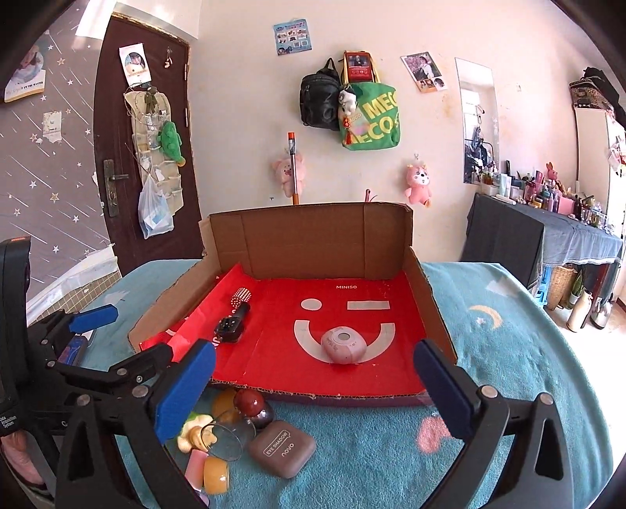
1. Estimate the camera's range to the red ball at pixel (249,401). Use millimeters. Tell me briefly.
The camera sees the red ball at pixel (249,401) at a depth of 172 mm.
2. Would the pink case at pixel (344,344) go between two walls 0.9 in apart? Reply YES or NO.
NO
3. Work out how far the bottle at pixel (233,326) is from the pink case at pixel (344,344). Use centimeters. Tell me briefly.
Straight-line distance, the bottle at pixel (233,326) to the pink case at pixel (344,344): 14.7 cm.
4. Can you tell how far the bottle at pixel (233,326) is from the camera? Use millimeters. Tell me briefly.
The depth of the bottle at pixel (233,326) is 298 mm.
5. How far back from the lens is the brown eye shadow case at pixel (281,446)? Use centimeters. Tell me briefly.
The camera is separated from the brown eye shadow case at pixel (281,446) by 16.0 cm.
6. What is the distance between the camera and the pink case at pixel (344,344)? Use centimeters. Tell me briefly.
The camera sees the pink case at pixel (344,344) at a depth of 25.2 cm.
